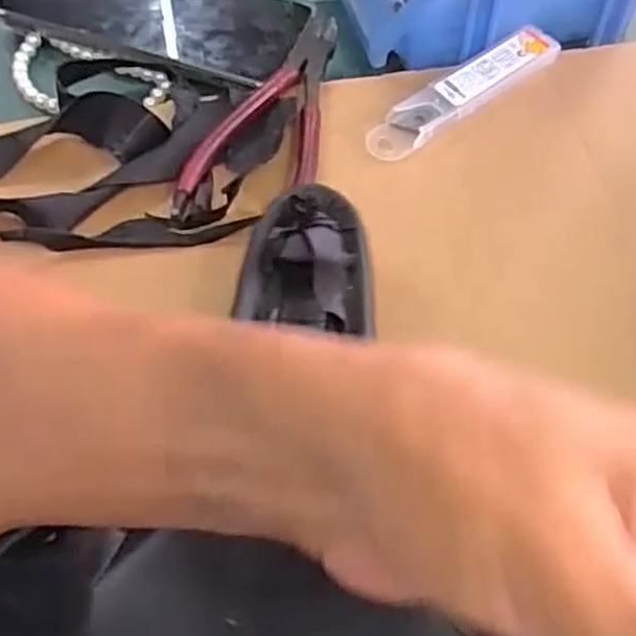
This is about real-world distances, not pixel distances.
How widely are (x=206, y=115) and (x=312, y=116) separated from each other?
5.3 cm

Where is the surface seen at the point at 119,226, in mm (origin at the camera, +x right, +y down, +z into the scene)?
(-89, -42, 353)

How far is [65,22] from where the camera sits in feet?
1.376

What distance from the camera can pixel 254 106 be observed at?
0.377 metres

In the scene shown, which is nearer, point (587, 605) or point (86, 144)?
point (587, 605)

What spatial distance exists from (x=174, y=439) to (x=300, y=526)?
0.034 metres

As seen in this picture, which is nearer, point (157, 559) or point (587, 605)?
point (587, 605)

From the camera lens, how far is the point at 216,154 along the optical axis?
1.208 ft

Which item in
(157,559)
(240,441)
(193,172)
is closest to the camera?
(240,441)

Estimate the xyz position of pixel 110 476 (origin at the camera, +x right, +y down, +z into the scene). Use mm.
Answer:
(-48, 36, 186)

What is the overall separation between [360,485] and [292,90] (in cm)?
28.2

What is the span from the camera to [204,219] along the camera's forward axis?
0.348 metres

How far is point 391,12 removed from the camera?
0.389m

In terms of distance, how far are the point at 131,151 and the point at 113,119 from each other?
20 mm

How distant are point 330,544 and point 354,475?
0.022 m

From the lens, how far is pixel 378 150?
0.371 metres

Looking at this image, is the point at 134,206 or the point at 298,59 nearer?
the point at 134,206

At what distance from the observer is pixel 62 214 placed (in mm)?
349

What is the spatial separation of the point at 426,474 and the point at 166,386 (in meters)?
0.070

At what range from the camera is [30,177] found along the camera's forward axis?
1.202 ft

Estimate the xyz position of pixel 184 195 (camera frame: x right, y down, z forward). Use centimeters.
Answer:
(-5.9, -5.6, 34.7)

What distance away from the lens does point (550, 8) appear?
0.404 meters

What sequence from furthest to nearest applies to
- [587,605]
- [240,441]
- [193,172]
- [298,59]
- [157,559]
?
[298,59], [193,172], [157,559], [240,441], [587,605]
